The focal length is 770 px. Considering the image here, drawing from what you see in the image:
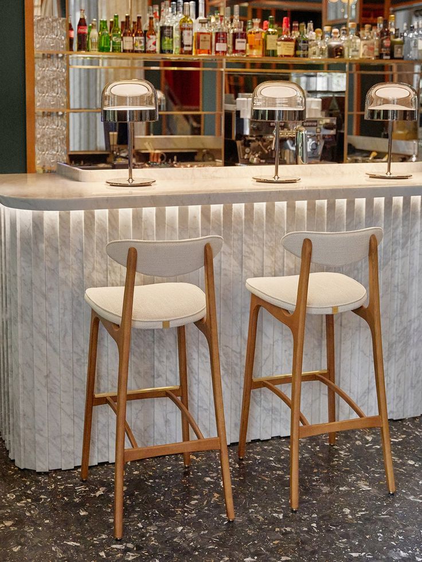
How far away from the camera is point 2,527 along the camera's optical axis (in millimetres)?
2605

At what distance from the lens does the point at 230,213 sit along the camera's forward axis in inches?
123

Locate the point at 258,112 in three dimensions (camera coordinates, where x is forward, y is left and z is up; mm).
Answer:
(3369, -209, 736)

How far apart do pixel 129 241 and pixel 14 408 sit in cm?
102

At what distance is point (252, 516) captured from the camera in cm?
271

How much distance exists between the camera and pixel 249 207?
314 centimetres

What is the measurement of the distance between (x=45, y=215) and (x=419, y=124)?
13.4 feet

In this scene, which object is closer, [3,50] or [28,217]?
[28,217]

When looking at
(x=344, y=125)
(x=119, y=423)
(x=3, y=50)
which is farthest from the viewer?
(x=344, y=125)

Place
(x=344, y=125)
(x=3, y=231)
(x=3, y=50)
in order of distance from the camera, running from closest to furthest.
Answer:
1. (x=3, y=231)
2. (x=3, y=50)
3. (x=344, y=125)

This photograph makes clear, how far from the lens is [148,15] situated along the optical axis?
5359mm

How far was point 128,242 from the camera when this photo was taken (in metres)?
2.46

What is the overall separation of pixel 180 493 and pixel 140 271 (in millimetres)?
908

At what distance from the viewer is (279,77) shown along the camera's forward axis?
5.76m

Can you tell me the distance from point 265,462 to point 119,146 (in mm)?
3002

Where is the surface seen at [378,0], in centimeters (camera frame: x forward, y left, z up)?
(617, -134, 224)

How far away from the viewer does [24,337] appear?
116 inches

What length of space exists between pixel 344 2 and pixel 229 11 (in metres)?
0.99

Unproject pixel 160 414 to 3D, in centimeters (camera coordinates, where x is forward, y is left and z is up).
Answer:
(322, 21, -56)

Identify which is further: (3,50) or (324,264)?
(3,50)

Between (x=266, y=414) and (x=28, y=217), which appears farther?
(x=266, y=414)

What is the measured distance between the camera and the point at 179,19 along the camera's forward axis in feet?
17.6

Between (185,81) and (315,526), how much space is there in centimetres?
369
